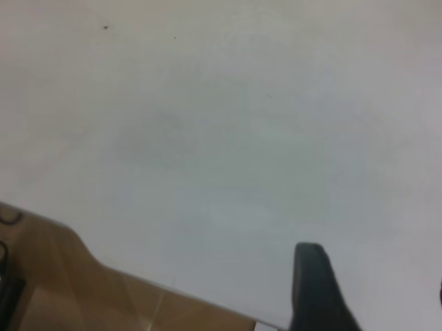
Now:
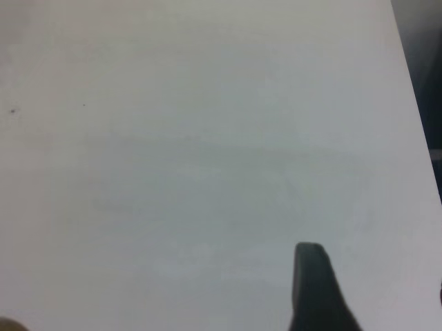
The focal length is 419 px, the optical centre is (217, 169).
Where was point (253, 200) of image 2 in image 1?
[324, 177]
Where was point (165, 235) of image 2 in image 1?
[228, 189]
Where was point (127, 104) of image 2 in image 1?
[219, 48]
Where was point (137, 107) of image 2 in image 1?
[228, 54]
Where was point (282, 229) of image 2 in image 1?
[347, 214]
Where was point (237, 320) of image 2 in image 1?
[280, 289]
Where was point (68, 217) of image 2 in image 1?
[140, 148]
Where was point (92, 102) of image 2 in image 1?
[185, 38]
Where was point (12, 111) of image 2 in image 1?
[105, 27]
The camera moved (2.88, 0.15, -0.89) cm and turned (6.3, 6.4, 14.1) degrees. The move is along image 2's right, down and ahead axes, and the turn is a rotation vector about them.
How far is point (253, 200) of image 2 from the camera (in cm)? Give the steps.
In image 1: (324, 177)
Lens distortion: small
With the camera's turn undone = (324, 177) rotated by (-6.3, -6.4, -14.1) degrees = (280, 202)
Disparity in x = 280 − 253 = 27 px
Pixels from centre = 280 − 217 = 63 px
Depth = (focal length × move right − pixels from centre × move ahead) / disparity = (419 × 2.88 − 63 × (-0.89)) / 27 = (1206.72 − (-56.07)) / 27 = 1262.79 / 27 = 46.8 cm
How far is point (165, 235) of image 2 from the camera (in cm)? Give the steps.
In image 1: (228, 189)
Lens distortion: small
With the camera's turn undone = (228, 189) rotated by (-6.3, -6.4, -14.1) degrees = (192, 238)
Disparity in x = 192 − 165 = 27 px
Pixels from centre = 192 − 217 = -25 px
Depth = (focal length × move right − pixels from centre × move ahead) / disparity = (419 × 2.88 − (-25) × (-0.89)) / 27 = (1206.72 − 22.25) / 27 = 1184.47 / 27 = 43.9 cm
